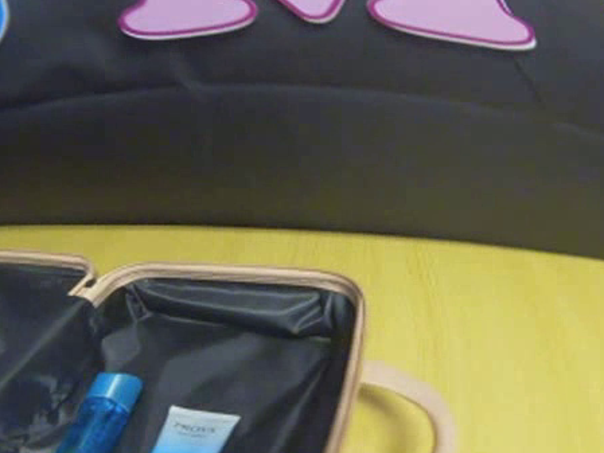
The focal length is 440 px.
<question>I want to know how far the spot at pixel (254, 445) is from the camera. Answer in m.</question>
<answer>0.255 m</answer>
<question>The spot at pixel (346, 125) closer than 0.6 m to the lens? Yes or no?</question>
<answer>yes</answer>
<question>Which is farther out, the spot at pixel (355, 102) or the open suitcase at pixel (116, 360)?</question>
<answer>the spot at pixel (355, 102)</answer>
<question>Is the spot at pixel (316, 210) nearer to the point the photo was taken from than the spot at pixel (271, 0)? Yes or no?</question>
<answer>no</answer>
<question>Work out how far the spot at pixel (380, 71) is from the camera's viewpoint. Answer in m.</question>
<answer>0.377 m</answer>
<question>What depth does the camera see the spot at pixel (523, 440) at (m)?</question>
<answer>0.271 m</answer>
